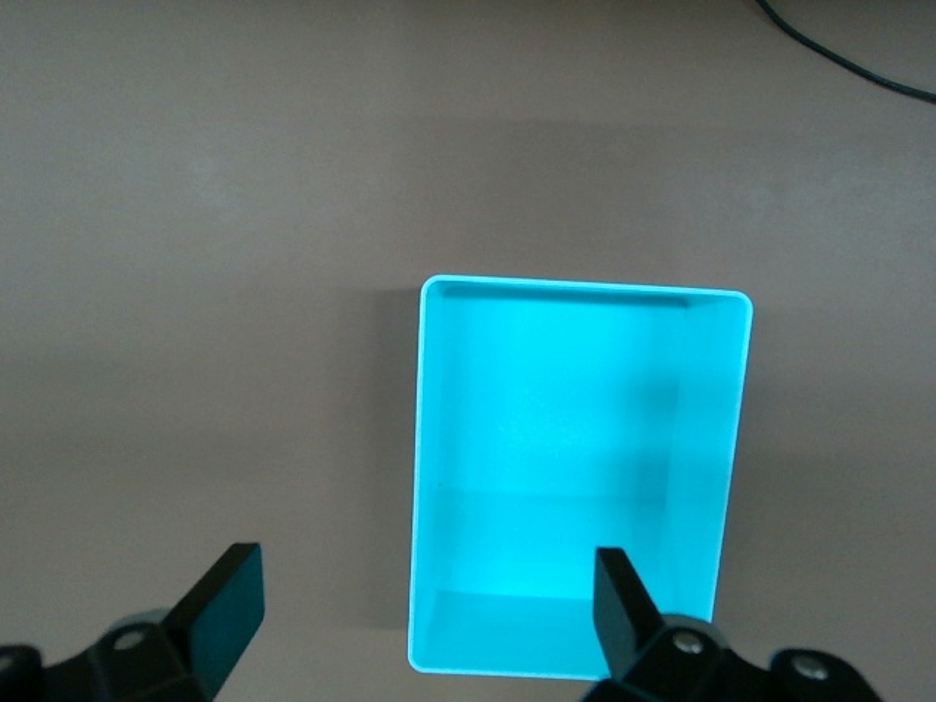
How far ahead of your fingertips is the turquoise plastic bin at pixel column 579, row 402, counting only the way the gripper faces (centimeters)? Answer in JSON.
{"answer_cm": 35.3}
